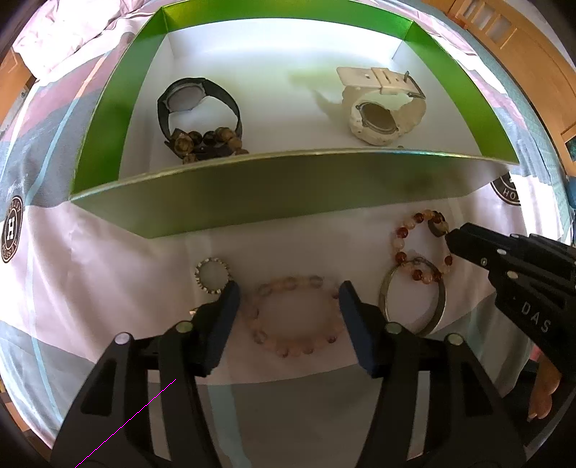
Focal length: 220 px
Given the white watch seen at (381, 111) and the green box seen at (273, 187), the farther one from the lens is the white watch.
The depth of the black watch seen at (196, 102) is 14.2 centimeters.
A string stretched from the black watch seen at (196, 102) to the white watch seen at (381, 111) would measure 14.7 centimeters.
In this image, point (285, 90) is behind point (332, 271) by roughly 3.2 centimeters.
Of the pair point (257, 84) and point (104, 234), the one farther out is point (257, 84).
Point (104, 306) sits 10.5 centimeters from the camera.
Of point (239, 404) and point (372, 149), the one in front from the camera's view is point (372, 149).
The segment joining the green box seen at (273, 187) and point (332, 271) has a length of 6.9 centimeters.
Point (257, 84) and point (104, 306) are 21.2 centimeters apart.
